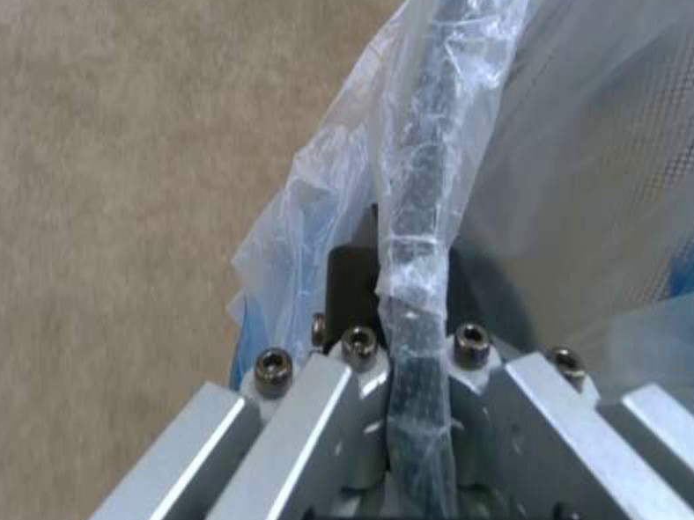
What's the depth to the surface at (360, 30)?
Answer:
The depth is 59.1 cm.
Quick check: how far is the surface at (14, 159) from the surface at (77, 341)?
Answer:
18.3 cm or so.
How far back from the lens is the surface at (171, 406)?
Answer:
41.3 cm.
